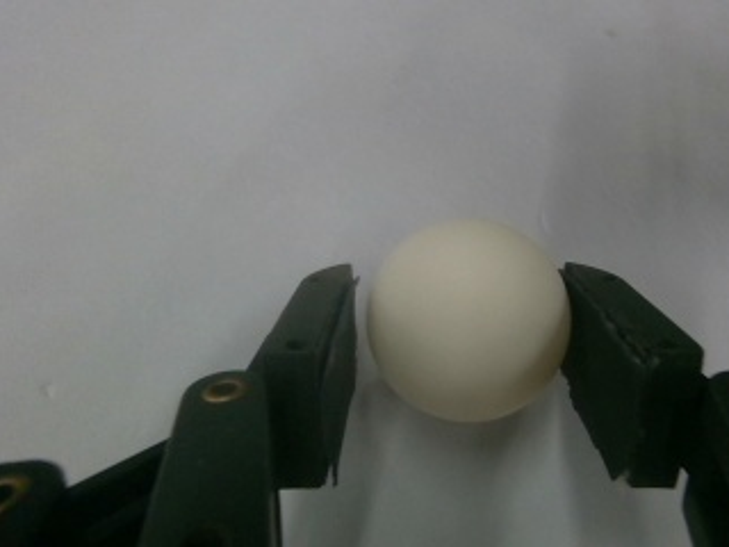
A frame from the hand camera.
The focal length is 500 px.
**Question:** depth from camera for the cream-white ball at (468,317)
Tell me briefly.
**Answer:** The cream-white ball at (468,317) has a depth from the camera of 0.071 metres.

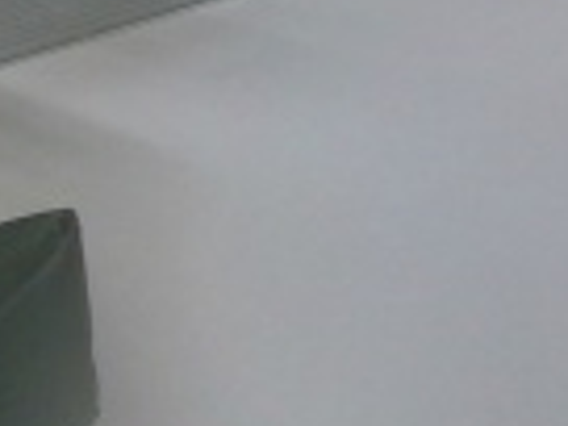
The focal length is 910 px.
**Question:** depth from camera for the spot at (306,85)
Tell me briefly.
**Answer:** The spot at (306,85) has a depth from the camera of 0.376 metres.

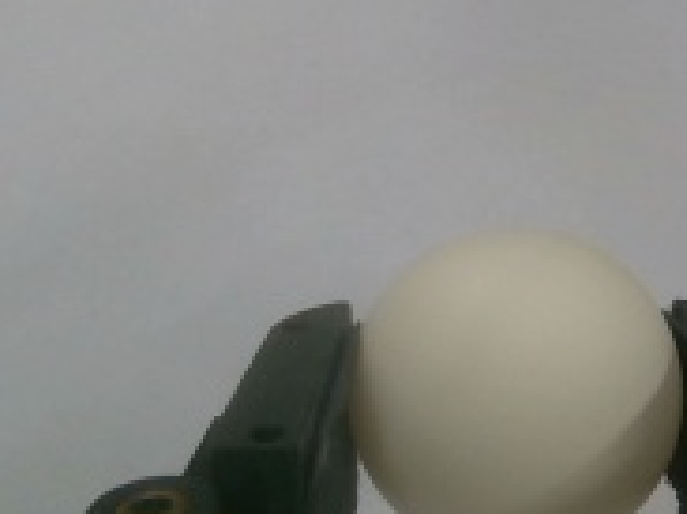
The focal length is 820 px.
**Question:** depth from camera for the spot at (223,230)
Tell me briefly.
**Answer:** The spot at (223,230) has a depth from the camera of 0.236 metres.

